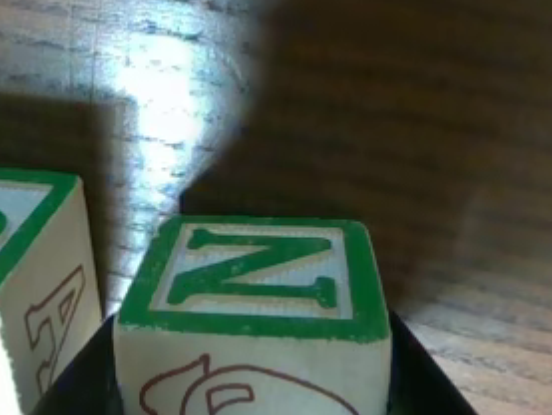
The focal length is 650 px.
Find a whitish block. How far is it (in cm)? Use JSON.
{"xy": [252, 338], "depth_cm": 6.9}
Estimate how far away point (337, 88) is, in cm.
8.4
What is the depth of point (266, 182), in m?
0.092
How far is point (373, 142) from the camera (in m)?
0.087
